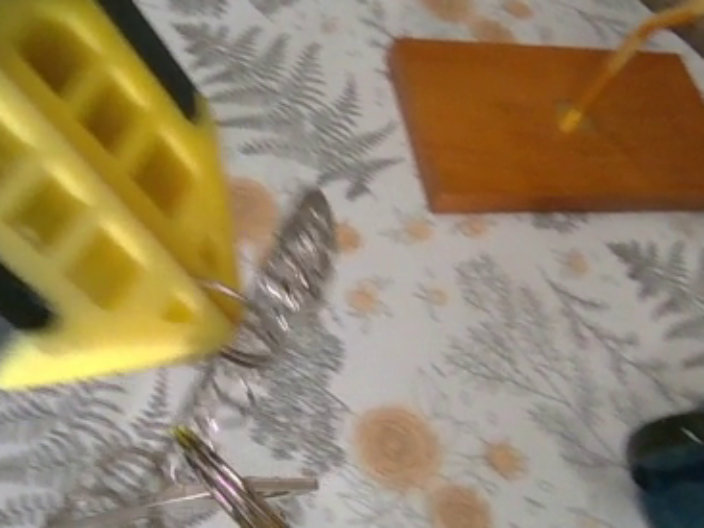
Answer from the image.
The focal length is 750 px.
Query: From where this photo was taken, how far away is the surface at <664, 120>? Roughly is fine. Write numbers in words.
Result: five hundred four millimetres
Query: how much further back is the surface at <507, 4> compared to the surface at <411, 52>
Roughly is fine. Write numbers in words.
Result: eighty-three millimetres
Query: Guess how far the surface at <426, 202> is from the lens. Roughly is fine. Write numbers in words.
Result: four hundred thirty-four millimetres
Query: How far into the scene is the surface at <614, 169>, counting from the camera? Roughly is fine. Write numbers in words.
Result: four hundred sixty-eight millimetres
